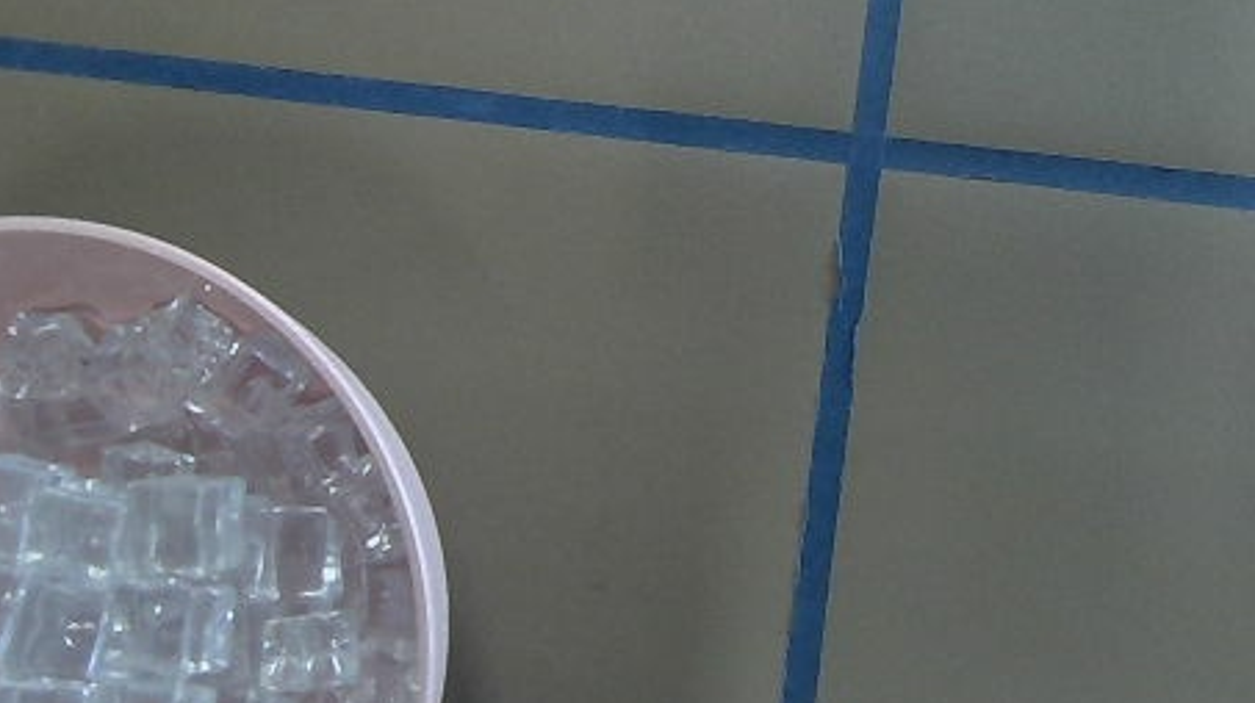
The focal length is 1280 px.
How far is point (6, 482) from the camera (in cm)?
32.9
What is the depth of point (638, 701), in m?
0.38
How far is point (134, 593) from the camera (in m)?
0.33
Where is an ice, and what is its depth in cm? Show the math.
Pixel: (306, 649)
Endpoints: (261, 651), (358, 651)
Size in the image = 358 − 261 = 97 px
True size ≈ 2.5 cm
Depth = focal length × true size / size in the image = 1280 × 2.5 / 97 = 33.0 cm
